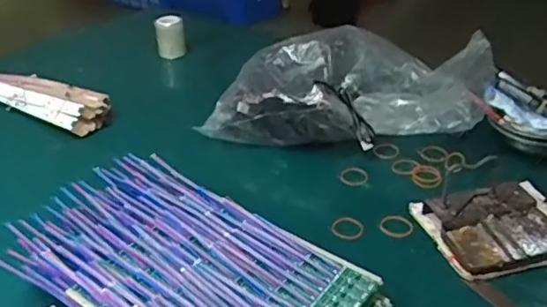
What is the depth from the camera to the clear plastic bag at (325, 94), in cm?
77.3
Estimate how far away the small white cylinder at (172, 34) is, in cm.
102.4
